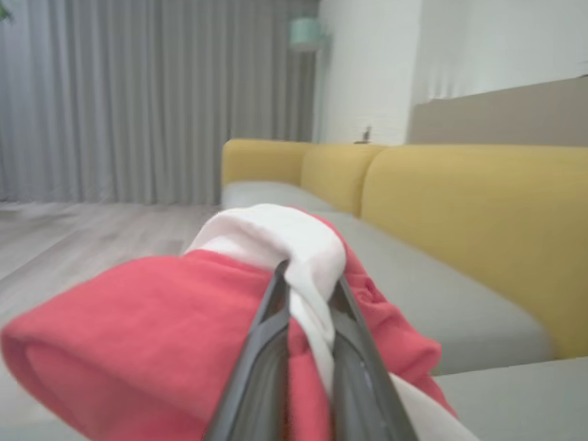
**Compare the depth of the point at (x=582, y=17) and the point at (x=127, y=1). Which is farther?**
The point at (x=127, y=1).

**Compare the depth of the point at (x=289, y=143) and the point at (x=205, y=197). Which is farther?**
The point at (x=205, y=197).

**Q: distance between the point at (x=582, y=17) and the point at (x=325, y=58)?**
Approx. 7.8 feet.

**Depth reading at the point at (x=43, y=169)?**
Approx. 10.5 feet.

